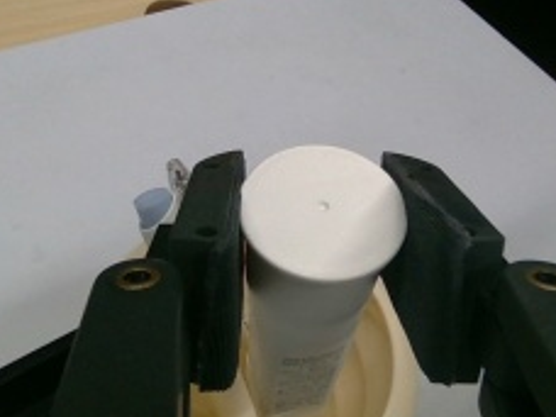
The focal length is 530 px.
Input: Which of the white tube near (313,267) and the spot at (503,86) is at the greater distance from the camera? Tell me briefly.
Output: That would be the spot at (503,86).
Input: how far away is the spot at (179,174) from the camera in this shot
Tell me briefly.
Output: Roughly 5.6 inches from the viewpoint.
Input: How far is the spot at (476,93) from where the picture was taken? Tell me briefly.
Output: It's 15.8 inches away.
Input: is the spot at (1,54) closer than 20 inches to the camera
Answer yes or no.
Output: yes
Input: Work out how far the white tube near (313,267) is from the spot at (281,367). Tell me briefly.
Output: About 1.7 inches, straight-line.
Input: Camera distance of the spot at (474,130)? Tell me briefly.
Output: That's 14.9 inches.
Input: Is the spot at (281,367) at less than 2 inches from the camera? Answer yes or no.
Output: no
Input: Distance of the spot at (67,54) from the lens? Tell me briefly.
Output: About 12.8 inches.
